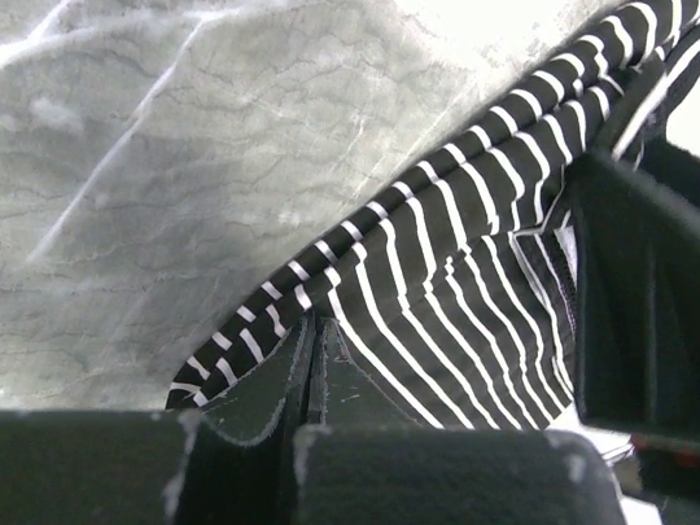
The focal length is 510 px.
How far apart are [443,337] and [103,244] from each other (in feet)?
0.398

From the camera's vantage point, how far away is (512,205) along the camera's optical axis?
6.29 inches

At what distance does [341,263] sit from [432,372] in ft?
0.228

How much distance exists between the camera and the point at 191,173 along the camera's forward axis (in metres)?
0.112

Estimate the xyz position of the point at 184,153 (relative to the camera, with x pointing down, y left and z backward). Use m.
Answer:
(-0.024, 0.036, -0.109)

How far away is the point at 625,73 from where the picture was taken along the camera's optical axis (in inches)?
6.52

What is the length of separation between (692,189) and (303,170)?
0.118 metres

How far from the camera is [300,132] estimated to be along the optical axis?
0.123 m

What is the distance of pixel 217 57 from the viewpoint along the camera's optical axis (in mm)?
102

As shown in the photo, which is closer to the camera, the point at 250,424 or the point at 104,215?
the point at 250,424

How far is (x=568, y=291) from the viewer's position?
207 millimetres

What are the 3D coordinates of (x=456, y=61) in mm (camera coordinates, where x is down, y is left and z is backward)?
(-55, -29, -140)

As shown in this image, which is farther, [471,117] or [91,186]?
[471,117]

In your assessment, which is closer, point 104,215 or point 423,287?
point 104,215

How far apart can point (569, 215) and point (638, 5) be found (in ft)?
0.225

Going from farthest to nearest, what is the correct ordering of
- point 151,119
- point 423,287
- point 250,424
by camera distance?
point 423,287
point 151,119
point 250,424

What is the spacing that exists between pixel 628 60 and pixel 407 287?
0.102 m

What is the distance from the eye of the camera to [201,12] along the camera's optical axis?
0.096 meters

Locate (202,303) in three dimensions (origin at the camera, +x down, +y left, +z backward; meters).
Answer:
(0.011, 0.039, -0.134)

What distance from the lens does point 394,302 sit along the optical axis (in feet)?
0.531

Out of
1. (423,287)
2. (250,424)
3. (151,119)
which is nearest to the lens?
(250,424)

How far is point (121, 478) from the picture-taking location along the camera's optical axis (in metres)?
0.031

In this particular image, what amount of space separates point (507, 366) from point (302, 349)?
0.133 meters
